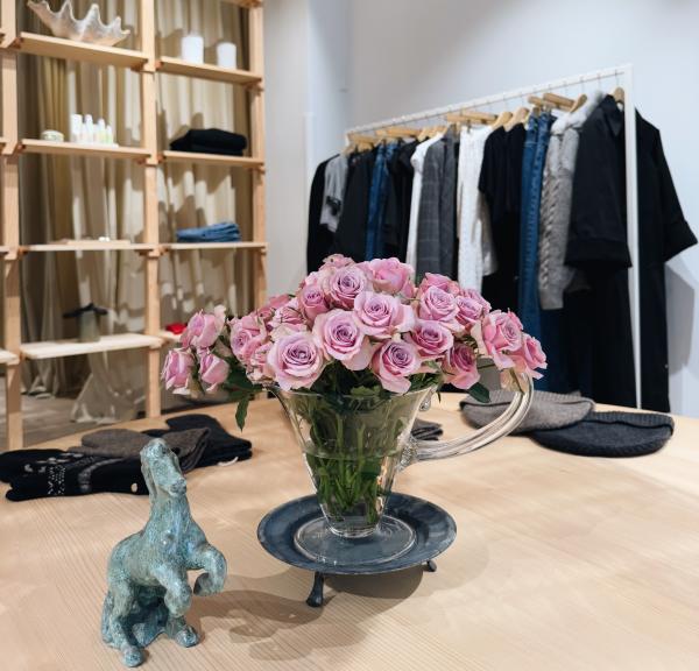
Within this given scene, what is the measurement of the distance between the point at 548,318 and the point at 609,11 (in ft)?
4.22

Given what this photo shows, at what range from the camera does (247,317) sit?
78 centimetres

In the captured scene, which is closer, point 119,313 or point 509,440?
point 509,440

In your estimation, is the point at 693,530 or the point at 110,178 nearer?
the point at 693,530

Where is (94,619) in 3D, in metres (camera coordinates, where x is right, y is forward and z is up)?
(-0.26, 0.72, -0.29)

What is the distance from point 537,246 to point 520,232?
12 cm

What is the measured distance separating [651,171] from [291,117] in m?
2.19

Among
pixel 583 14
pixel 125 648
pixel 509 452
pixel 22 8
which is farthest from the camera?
pixel 22 8

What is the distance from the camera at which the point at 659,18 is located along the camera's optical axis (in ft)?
8.88

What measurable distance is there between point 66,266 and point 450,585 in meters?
4.35

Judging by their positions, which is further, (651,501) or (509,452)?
(509,452)

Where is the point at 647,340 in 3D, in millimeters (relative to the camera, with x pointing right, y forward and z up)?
(1106, 2662, -19)

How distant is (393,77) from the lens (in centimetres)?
387

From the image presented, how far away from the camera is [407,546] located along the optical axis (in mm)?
810

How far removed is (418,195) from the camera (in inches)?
117

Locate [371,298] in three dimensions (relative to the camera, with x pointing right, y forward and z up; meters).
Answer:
(0.02, 0.69, 0.04)

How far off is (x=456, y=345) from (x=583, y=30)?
2.70 m

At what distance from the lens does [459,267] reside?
283cm

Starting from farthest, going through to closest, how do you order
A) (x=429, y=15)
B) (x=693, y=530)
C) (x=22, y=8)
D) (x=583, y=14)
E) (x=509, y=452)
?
(x=22, y=8)
(x=429, y=15)
(x=583, y=14)
(x=509, y=452)
(x=693, y=530)

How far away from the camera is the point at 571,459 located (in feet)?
4.04

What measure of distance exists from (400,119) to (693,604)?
2914 millimetres

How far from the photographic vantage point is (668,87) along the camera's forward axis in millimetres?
2697

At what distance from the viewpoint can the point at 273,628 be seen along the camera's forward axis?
709 mm
